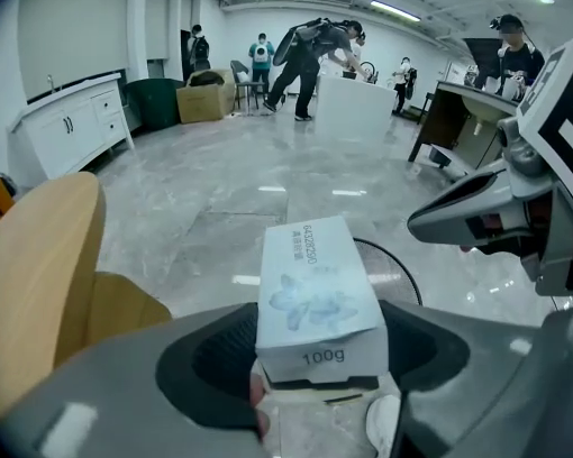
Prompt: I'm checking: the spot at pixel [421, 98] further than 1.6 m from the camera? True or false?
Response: True.

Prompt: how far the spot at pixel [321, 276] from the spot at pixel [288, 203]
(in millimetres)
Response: 707 mm.

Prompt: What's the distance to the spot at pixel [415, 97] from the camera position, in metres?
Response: 3.33 m.

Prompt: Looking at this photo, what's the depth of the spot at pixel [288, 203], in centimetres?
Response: 79 cm.

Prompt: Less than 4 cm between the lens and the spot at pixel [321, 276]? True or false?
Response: False.

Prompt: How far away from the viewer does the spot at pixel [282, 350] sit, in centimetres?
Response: 7 cm.

